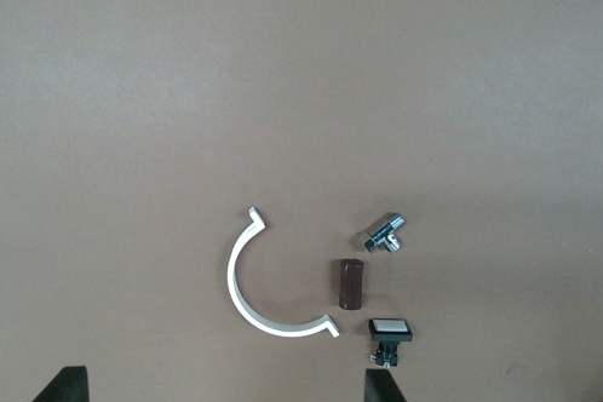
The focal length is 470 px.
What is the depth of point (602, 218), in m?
0.591
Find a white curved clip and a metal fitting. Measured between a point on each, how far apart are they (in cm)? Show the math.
White curved clip: pixel (291, 331), depth ≈ 61.5 cm
Metal fitting: pixel (382, 236), depth ≈ 58.9 cm
Gap across the image ≈ 16.8 cm
Depth gap = 61.5 − 58.9 = 2.6 cm
Total distance = √(gap across the image² + depth gap²) = √(16.8² + 2.6²) = 17.0 cm
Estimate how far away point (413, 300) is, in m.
0.620
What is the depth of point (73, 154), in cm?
60.4
